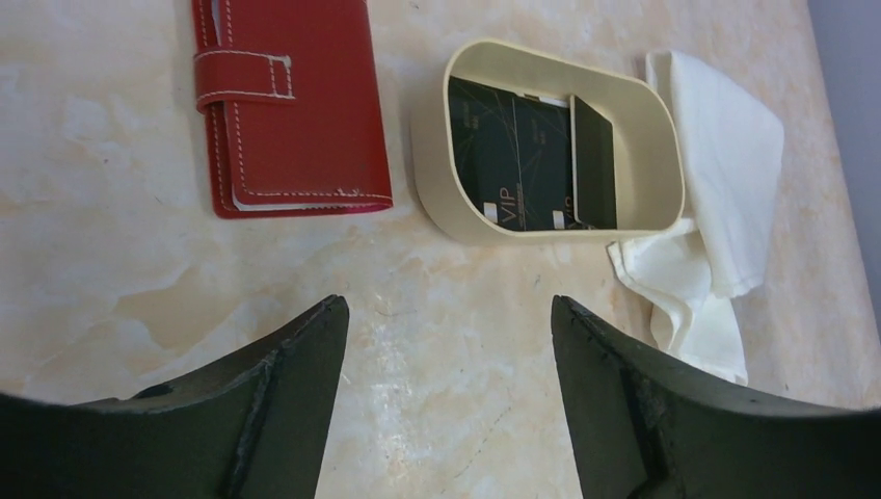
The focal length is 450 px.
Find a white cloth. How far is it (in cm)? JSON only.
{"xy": [695, 265], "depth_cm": 32.2}
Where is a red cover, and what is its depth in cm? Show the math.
Pixel: (283, 61)
Opposite edges: (200, 110), (378, 101)
Size in pixels = sqrt((378 - 200)**2 + (110 - 101)**2) = 178 px
Actual size ~ 7.6 cm
Distance = focal length * actual size / size in pixels = 450 * 7.6 / 178 = 19.2 cm
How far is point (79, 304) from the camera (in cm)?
15.9
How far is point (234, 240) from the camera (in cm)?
18.9
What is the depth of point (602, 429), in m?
0.102
